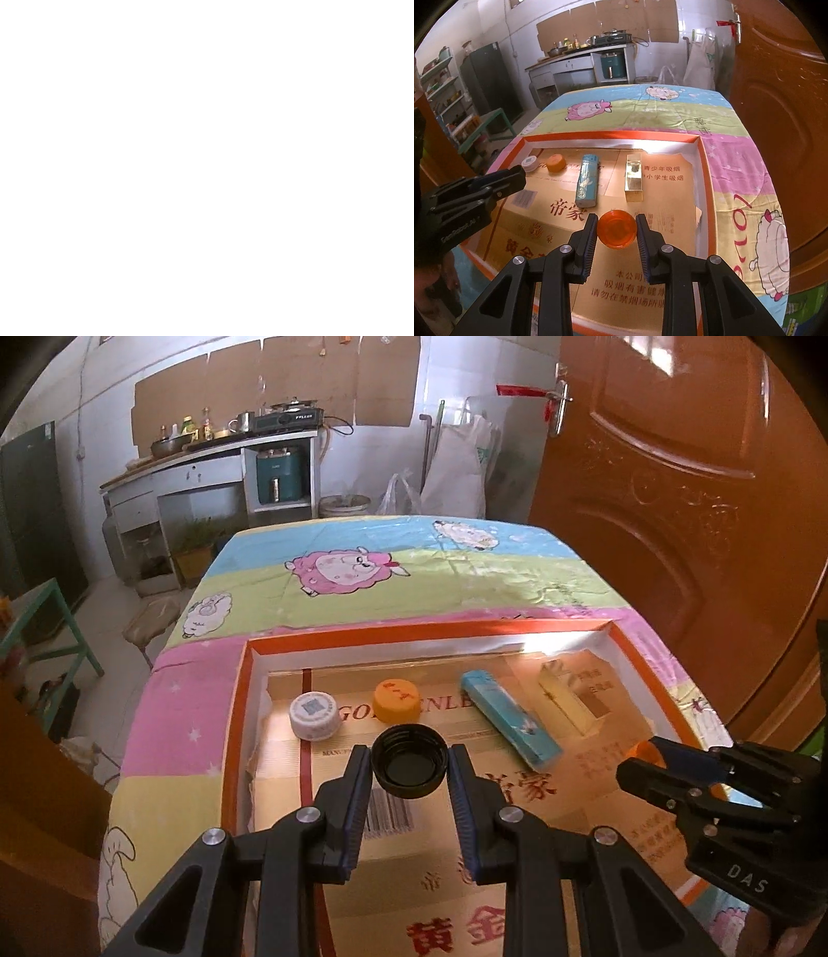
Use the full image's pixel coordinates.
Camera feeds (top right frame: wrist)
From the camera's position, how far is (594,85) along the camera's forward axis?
1609 mm

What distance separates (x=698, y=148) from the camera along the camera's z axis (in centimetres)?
18.4

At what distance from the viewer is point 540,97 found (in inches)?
65.87

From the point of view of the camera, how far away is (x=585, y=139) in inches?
9.21

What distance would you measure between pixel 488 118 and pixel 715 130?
1615 millimetres

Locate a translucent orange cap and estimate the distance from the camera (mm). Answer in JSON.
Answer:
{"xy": [617, 228], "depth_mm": 116}

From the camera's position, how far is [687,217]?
0.149 m

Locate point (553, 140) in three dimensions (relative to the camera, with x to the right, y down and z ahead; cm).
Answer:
(-10.9, -6.0, 25.1)

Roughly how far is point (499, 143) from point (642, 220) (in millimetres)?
2090

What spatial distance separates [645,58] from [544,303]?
1.976m

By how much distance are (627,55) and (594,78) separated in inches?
22.50

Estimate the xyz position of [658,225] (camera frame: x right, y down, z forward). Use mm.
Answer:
(40, 47, 149)

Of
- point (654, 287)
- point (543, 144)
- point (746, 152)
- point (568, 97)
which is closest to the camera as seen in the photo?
point (654, 287)

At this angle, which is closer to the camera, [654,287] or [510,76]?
[654,287]

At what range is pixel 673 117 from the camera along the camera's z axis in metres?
0.284

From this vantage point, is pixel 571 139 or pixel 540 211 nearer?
pixel 540 211

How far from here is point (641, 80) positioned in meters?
1.514

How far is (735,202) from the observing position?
0.502ft

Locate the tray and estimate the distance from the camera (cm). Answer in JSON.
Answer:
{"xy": [703, 160], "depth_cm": 16.5}
